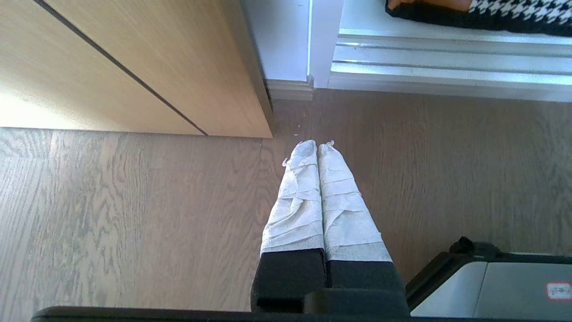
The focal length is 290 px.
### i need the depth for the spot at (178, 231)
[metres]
0.685 metres from the camera.

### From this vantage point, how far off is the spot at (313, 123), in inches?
Roughly 28.3 inches.

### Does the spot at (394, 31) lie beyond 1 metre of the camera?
Nope.

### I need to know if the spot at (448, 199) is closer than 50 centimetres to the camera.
Nope.

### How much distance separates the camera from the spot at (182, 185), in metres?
The depth is 0.702 metres.

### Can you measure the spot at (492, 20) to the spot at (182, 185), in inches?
Looks like 29.9 inches.

